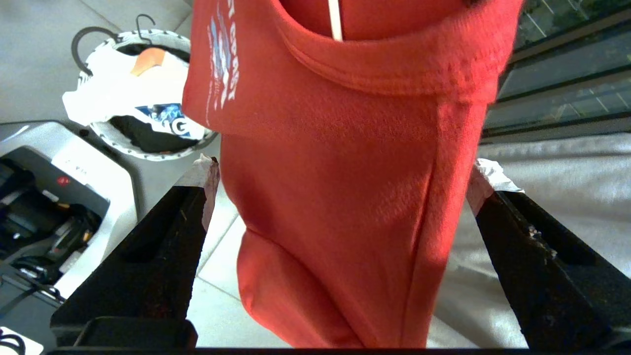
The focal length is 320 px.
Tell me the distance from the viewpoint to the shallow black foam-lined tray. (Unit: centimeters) I don't see any shallow black foam-lined tray in this image.
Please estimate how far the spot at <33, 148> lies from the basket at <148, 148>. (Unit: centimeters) 30.4cm
